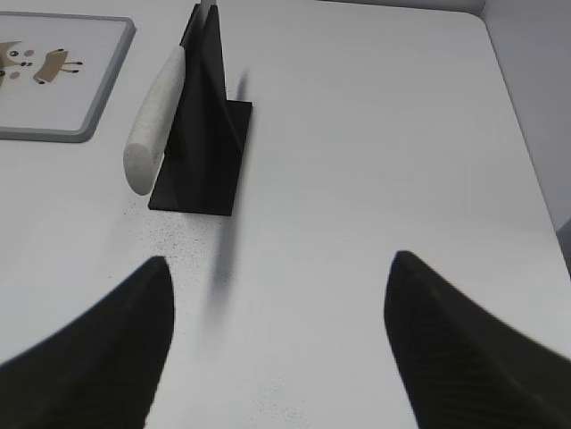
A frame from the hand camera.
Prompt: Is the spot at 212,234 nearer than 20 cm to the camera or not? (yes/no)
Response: no

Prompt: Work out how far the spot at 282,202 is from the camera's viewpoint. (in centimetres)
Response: Maybe 42.4 cm.

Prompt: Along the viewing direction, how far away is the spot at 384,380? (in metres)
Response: Its depth is about 0.331 m.

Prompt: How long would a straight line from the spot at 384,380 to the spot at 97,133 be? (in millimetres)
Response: Somewhere around 370 mm.

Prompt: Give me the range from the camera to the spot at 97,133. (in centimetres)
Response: Somewhere near 47.0 cm.

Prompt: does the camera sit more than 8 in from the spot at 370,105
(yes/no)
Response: yes

